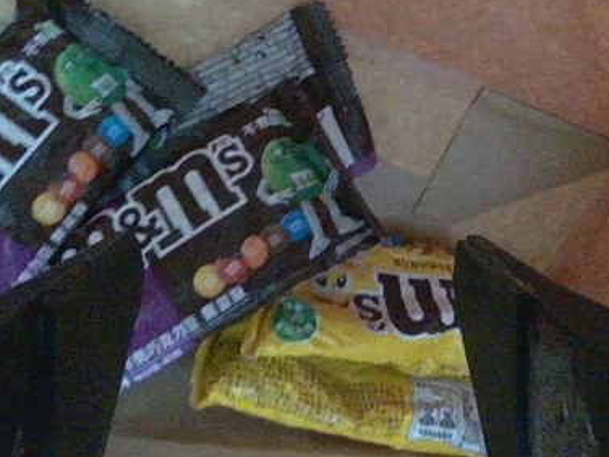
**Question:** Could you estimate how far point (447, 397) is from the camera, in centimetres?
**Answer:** 22.2

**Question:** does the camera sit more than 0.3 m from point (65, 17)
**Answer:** No.

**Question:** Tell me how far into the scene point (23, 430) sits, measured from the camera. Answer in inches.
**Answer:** 3.7

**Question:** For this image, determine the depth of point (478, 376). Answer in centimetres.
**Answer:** 12.8

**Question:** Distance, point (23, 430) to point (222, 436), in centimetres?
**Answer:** 12.3

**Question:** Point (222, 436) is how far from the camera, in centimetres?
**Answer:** 21.1

